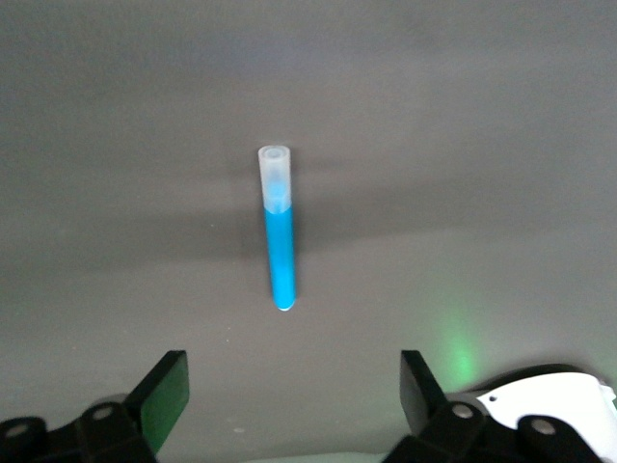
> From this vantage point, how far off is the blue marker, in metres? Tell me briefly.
Close to 0.229 m.
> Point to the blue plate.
I don't see any blue plate in this image.
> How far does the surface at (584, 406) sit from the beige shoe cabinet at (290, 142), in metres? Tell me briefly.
I can't see the beige shoe cabinet here.
